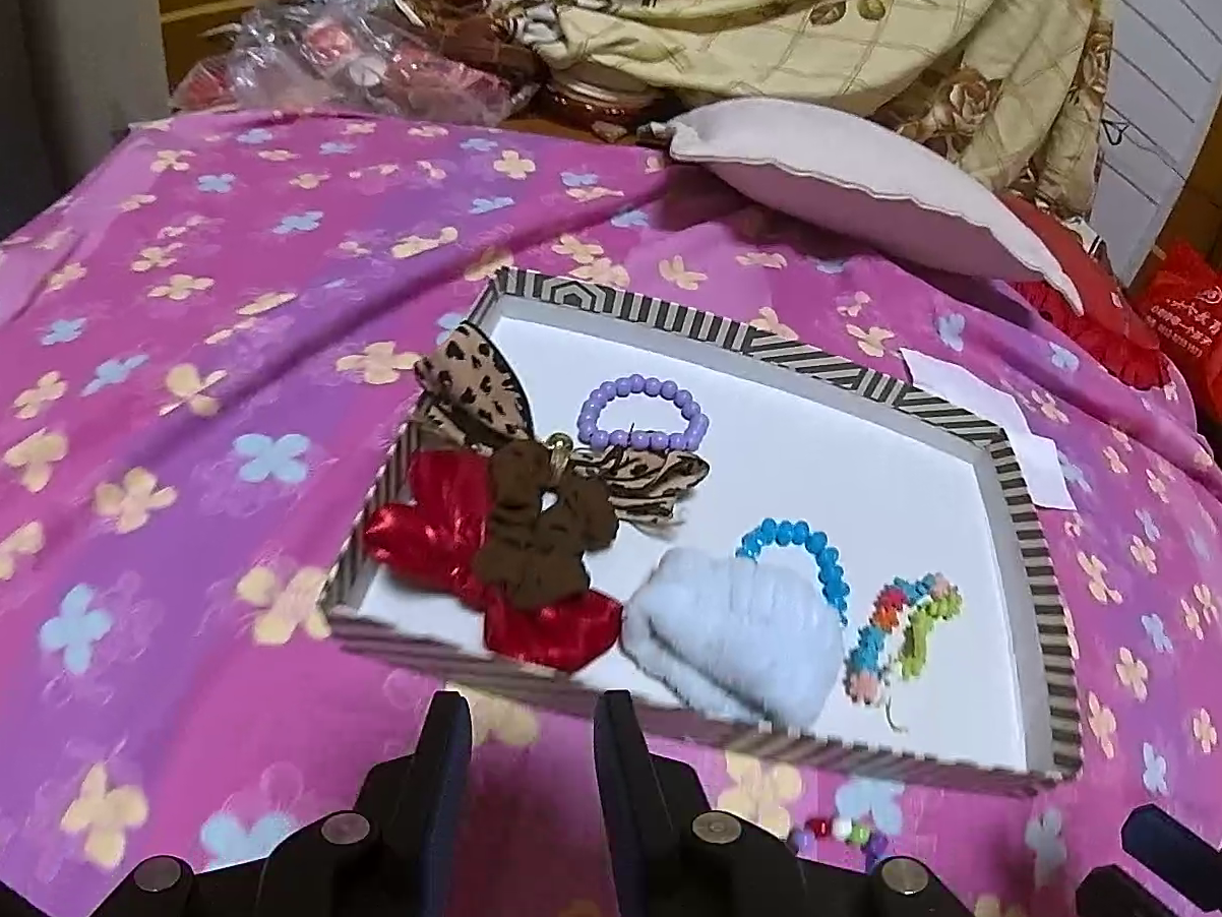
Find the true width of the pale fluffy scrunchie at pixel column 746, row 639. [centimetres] 5.9 cm.
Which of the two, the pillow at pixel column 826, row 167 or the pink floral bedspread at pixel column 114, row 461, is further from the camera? The pillow.
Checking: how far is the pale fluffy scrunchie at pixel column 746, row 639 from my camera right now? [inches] 8.2 in.
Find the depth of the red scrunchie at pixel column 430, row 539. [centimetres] 23.0 cm.
